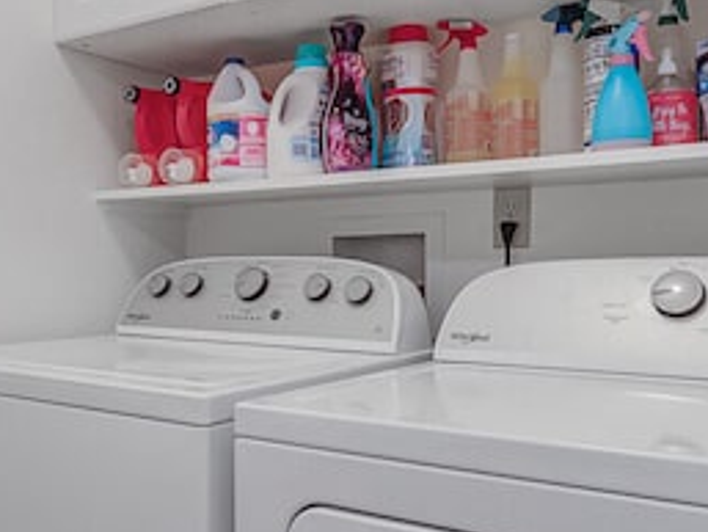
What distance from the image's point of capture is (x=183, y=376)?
1.22 metres

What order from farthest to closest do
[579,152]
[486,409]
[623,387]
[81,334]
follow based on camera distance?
[81,334]
[579,152]
[623,387]
[486,409]

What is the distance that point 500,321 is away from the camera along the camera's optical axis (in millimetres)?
1491

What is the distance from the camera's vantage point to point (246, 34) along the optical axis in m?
1.79

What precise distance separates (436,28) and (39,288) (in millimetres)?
983

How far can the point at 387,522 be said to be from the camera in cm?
94

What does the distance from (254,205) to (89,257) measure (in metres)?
0.41

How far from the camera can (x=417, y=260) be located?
1866mm

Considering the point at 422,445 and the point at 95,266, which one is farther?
the point at 95,266

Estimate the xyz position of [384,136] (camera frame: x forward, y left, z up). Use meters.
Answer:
(1.71, -0.05, 0.26)

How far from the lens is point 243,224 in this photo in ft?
6.83

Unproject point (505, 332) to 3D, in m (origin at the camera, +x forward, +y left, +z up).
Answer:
(1.48, -0.24, -0.11)

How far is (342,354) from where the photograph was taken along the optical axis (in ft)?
5.08

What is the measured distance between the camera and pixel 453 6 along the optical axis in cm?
166

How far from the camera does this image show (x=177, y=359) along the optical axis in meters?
1.44

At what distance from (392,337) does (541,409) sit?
0.49 m

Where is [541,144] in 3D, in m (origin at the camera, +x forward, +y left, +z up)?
(1.65, -0.34, 0.23)

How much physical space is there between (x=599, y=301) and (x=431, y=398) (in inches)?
16.1

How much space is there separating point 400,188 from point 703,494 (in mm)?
1107

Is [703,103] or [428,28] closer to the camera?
[703,103]

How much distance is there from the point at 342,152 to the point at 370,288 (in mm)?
270

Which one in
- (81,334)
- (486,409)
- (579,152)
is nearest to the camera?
(486,409)

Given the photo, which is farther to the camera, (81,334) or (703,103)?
(81,334)
